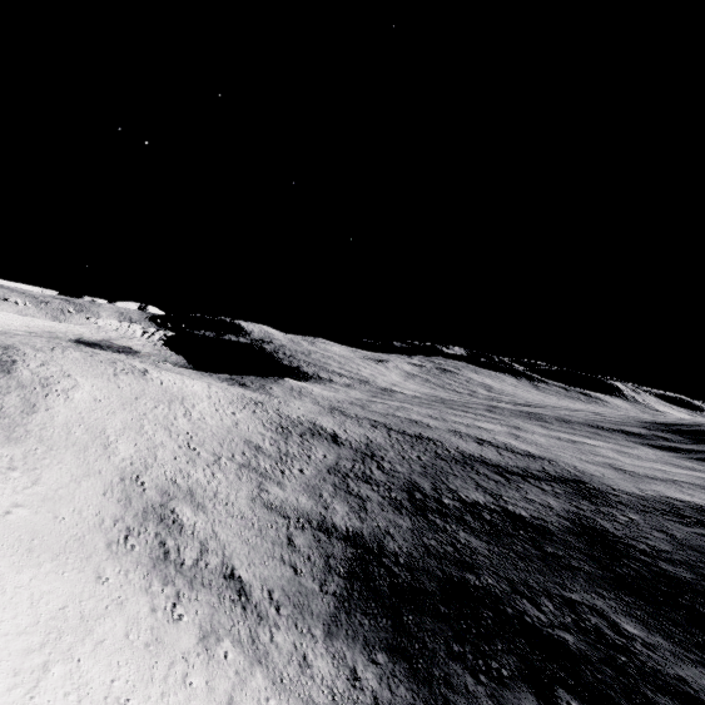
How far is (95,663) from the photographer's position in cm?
2188

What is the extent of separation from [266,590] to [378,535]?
1560 centimetres

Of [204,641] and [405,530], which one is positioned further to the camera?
[405,530]

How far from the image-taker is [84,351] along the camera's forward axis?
6769 cm

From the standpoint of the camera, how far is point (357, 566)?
40.6m

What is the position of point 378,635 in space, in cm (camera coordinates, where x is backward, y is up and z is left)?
(-3277, -2311, -207)

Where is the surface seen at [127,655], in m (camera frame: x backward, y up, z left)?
(-23.57, -18.14, 13.46)

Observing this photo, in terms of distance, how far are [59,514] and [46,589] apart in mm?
8600

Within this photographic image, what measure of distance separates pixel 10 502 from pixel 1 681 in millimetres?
16773

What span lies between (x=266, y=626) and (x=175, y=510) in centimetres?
1500

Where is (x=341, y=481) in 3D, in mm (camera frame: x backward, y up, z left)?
(-57195, -18616, 1721)

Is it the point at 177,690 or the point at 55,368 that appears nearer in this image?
the point at 177,690

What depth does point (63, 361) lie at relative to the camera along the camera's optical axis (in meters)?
56.0

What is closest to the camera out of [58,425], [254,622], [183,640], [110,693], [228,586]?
[110,693]

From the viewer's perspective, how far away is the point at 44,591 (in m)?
25.0

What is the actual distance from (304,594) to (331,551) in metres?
6.62

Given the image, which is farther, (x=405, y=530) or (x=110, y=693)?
(x=405, y=530)

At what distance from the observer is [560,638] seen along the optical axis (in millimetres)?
33685

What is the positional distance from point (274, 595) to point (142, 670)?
43.0 feet

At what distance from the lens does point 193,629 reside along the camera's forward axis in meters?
28.2

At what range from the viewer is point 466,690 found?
92.6 feet

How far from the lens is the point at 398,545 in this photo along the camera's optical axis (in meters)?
45.0

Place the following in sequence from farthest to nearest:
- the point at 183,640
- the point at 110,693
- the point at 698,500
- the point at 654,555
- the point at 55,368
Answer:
the point at 698,500 → the point at 55,368 → the point at 654,555 → the point at 183,640 → the point at 110,693
